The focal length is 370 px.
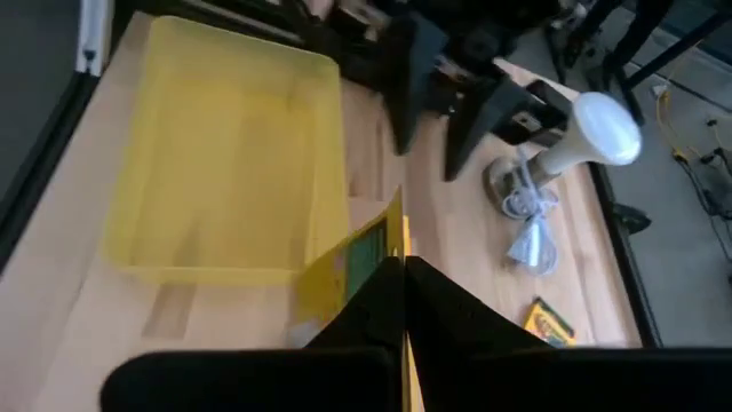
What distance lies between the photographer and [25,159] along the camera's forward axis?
31.0 centimetres

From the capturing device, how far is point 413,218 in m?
0.453

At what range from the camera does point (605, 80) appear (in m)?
3.166

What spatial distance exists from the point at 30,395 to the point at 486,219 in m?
0.476

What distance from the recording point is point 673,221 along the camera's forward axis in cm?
264.2

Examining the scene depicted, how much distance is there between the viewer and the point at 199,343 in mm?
307

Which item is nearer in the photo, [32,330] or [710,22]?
[32,330]

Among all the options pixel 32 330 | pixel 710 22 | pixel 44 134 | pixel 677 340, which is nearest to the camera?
pixel 32 330

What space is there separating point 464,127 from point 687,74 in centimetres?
484.1

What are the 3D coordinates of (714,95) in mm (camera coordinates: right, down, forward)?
(3453, -1135, 3731)

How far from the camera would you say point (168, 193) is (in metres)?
0.348

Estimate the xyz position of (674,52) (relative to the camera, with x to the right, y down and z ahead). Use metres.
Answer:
(2.549, -1.318, 3.117)

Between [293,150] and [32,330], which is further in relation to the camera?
[293,150]

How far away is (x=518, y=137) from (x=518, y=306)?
0.250m

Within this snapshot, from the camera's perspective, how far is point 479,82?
26.4 centimetres

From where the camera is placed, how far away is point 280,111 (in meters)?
0.439

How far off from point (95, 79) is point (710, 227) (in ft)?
12.351

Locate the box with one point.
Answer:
(357, 266)
